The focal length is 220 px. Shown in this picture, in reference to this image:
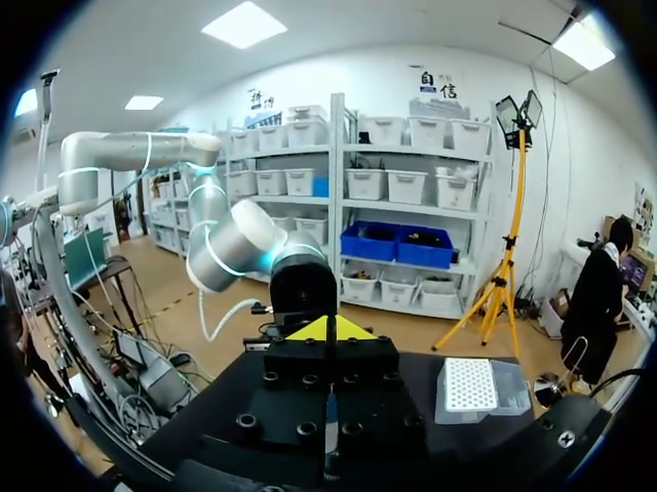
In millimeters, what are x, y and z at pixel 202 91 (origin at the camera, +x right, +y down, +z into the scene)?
(-2044, -2327, 2341)

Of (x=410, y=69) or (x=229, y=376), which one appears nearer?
(x=229, y=376)

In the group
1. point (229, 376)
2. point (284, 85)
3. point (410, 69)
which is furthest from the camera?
point (284, 85)

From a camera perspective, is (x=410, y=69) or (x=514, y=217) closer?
(x=514, y=217)

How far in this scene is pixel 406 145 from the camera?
1.514 m

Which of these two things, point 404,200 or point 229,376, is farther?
point 404,200

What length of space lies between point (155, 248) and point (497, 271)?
511.4 cm

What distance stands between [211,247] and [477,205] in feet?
6.328

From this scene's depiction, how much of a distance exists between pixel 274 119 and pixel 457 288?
8.858ft

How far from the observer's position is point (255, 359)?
42.3cm

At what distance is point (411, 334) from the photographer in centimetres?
153.5

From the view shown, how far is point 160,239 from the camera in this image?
10.237 feet

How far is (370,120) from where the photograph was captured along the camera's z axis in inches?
56.58

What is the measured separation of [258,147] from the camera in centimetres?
185.5

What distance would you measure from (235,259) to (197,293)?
2.171 meters

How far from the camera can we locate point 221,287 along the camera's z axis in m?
0.331

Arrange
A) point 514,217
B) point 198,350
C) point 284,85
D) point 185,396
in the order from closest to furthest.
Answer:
1. point 185,396
2. point 514,217
3. point 198,350
4. point 284,85

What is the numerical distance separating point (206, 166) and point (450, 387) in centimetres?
77.5

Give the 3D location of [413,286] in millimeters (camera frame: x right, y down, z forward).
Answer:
(624, 364, 1580)

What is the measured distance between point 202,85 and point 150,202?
7.842 ft

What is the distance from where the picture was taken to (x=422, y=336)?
1496mm

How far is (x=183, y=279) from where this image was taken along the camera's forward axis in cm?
221.2

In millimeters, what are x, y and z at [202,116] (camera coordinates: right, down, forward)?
(-2059, -1953, 2558)
